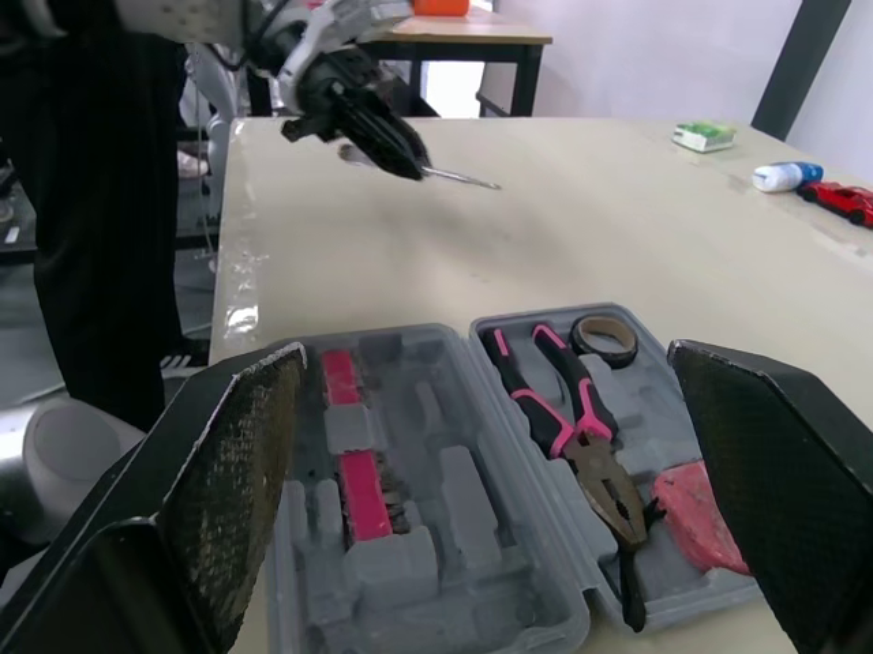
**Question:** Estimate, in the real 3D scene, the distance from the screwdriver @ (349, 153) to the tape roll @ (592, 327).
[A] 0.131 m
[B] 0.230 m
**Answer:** [B] 0.230 m

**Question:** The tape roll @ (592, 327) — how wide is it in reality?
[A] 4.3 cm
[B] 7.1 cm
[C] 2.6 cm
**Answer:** [A] 4.3 cm

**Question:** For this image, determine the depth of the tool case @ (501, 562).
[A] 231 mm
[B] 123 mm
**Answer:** [A] 231 mm

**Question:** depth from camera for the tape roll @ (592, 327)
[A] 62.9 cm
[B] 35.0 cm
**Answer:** [B] 35.0 cm

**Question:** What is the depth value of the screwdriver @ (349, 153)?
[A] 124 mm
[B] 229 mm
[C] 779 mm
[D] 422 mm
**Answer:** [D] 422 mm

